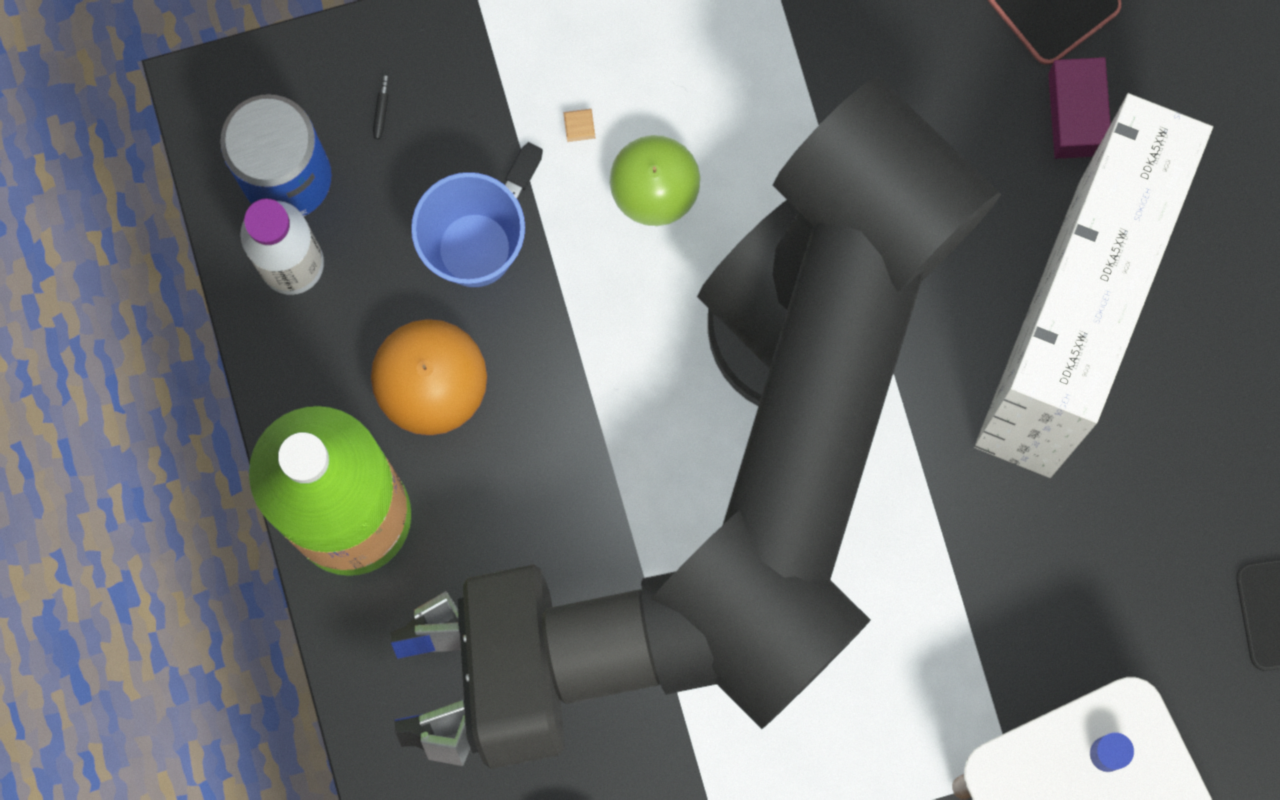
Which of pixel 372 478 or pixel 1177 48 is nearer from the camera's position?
pixel 372 478

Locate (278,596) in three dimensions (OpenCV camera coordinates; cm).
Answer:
(-33.0, 18.0, 304.1)

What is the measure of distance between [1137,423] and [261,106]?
2.196 feet

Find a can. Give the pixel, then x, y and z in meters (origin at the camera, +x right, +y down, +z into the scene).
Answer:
[276, 153], at (-0.254, -0.172, 2.327)

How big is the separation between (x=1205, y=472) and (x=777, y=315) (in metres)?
0.356

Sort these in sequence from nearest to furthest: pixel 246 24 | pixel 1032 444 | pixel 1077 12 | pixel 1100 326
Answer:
1. pixel 1100 326
2. pixel 1032 444
3. pixel 1077 12
4. pixel 246 24

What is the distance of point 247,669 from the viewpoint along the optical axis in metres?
3.031

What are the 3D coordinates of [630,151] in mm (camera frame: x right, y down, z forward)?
(-7, -179, 2395)

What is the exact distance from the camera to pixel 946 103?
2.452 meters

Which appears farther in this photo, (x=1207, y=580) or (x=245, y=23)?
(x=245, y=23)

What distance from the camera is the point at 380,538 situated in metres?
2.292

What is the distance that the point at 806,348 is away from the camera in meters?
2.168

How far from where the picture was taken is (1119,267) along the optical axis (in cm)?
215.3

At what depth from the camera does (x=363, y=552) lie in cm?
229.6

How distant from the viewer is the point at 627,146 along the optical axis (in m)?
2.403

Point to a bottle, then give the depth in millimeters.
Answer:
[330, 490], 2137 millimeters

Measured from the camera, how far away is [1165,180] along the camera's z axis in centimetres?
216.2

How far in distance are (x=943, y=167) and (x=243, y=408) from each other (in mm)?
575

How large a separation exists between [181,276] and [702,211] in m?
0.800
